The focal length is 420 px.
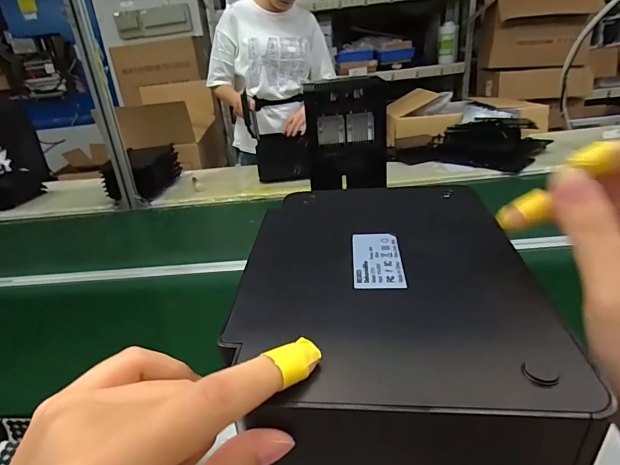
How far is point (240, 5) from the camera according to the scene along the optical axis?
1524 millimetres

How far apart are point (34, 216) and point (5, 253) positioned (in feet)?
0.491

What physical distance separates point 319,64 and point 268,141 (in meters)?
0.524

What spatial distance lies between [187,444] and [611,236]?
17.8 centimetres

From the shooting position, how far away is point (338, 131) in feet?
3.412

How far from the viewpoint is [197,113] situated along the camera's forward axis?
7.307 feet

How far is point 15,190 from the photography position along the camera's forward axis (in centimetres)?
152.9

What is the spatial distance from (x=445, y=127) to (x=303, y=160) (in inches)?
26.03

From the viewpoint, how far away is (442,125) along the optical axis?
167.5 centimetres

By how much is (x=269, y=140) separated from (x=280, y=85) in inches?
12.89

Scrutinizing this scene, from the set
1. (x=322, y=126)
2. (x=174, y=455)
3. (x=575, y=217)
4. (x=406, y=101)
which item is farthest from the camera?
(x=406, y=101)

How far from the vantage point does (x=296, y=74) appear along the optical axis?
161.4 cm

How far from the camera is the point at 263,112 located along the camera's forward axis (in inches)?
64.42

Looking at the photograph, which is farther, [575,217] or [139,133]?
[139,133]

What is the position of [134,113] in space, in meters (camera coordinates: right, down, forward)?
(-0.674, -0.456, 1.551)

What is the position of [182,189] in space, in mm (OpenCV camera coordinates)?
(-457, -154, 1455)

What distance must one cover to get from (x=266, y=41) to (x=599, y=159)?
1.556m

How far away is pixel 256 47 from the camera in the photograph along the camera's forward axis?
155.2 cm

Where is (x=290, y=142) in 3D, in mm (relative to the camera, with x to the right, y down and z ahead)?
(-68, -294, 1361)

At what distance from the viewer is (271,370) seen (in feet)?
0.471

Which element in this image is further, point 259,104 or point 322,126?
point 259,104

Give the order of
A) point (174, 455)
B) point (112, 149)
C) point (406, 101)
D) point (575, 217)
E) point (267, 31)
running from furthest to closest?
1. point (406, 101)
2. point (267, 31)
3. point (112, 149)
4. point (575, 217)
5. point (174, 455)

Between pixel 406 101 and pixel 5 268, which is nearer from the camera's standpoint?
pixel 5 268
